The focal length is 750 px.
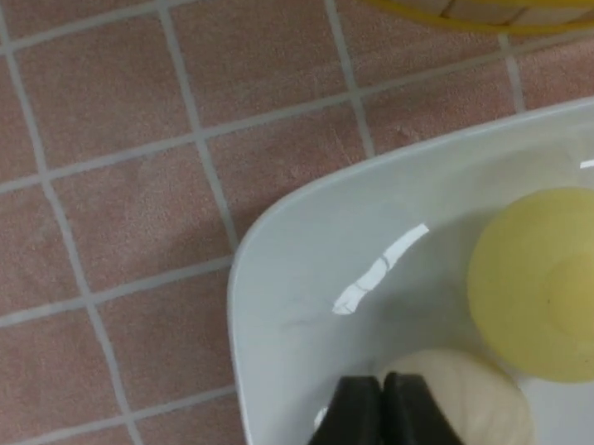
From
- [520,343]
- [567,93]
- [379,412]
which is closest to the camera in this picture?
[379,412]

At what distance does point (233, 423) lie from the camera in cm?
24.2

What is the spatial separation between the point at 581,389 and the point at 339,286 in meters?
0.085

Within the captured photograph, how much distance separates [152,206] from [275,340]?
57mm

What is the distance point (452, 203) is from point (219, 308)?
0.080 m

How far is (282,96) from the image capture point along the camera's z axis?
0.755 ft

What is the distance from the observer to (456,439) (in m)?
0.090

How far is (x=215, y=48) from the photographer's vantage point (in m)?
0.229

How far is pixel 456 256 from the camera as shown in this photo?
227 millimetres

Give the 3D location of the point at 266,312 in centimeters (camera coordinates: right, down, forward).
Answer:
(-0.9, 2.7, 22.2)

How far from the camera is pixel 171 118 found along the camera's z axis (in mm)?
232

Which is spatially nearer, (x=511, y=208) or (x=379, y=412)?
(x=379, y=412)

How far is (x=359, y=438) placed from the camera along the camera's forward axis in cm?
9.2

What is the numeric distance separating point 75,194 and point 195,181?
37mm

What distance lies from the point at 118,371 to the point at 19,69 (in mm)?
97

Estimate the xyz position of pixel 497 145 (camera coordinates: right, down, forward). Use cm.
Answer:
(5.9, -2.3, 21.7)

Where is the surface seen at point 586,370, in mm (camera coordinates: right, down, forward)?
(76, 39, 191)

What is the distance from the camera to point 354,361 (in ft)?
0.761

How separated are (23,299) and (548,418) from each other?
16.9cm

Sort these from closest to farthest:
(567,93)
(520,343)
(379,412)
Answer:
(379,412) → (520,343) → (567,93)

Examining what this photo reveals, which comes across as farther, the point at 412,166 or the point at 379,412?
the point at 412,166

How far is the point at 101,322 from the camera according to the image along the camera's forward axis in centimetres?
24.0
